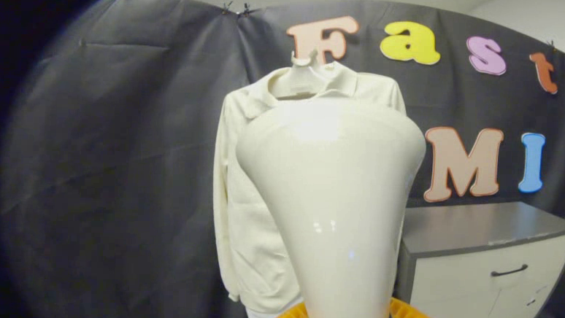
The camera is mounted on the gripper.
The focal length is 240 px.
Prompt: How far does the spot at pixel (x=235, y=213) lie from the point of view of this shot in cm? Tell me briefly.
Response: Maybe 51.2 centimeters.

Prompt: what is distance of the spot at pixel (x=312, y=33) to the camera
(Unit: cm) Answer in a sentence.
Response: The spot at pixel (x=312, y=33) sits about 80.1 centimeters away.

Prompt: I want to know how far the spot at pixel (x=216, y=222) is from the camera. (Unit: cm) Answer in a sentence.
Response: It's about 54.5 centimeters away.

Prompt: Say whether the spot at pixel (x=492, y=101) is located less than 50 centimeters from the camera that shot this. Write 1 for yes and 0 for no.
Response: 0

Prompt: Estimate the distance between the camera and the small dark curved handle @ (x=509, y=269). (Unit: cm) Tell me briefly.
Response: Roughly 28.9 centimeters.

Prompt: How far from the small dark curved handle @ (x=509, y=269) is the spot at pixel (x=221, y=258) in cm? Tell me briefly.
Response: Best guess: 70.0 centimeters.

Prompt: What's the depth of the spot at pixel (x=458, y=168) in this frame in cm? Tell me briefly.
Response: Roughly 68.4 centimeters from the viewpoint.

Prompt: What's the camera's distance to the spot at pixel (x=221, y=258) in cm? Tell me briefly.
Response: Depth: 54.1 centimeters.

